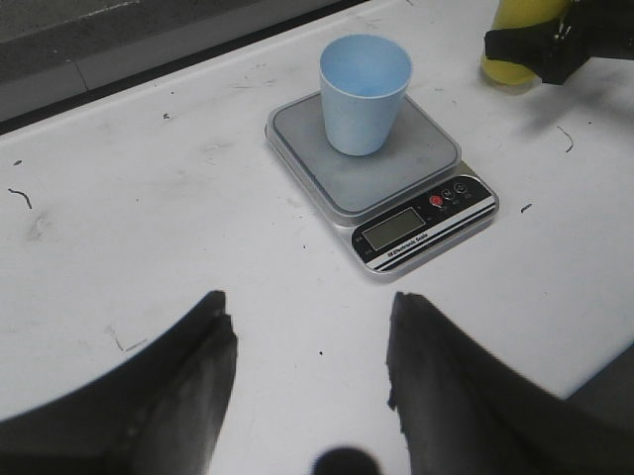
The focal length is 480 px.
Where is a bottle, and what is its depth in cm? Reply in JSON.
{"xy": [507, 73], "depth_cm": 51.9}
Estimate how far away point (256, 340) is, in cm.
38.1
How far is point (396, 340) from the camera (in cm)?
12.0
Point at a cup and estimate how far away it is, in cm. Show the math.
Pixel: (364, 68)
Opposite edges: (366, 35), (366, 154)
Apparent span = 154 - 35 = 119 px
True span ≈ 10.0 cm
Distance from the camera = focal length * true span / apparent span = 480 * 10.0 / 119 = 40.3 cm
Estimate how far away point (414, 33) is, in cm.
60.9
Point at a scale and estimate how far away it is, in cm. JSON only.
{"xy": [401, 203], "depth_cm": 43.0}
